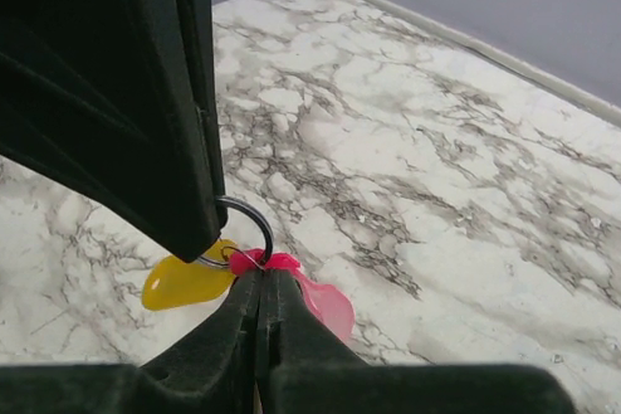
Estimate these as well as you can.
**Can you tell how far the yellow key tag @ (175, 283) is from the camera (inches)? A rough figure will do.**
Approximately 7 in

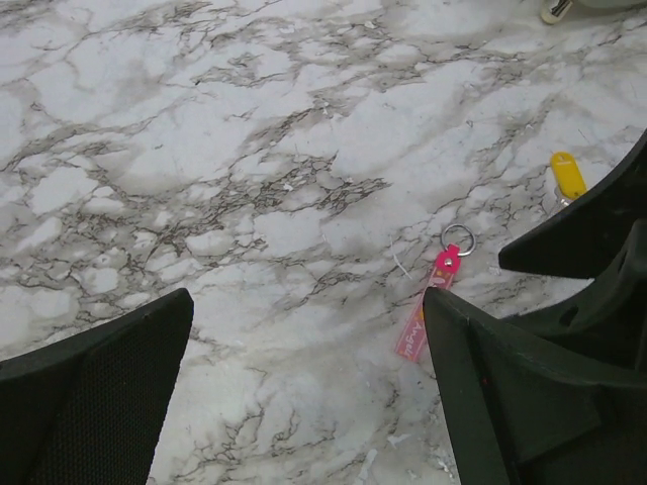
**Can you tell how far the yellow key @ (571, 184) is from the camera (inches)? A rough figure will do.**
Approximately 14 in

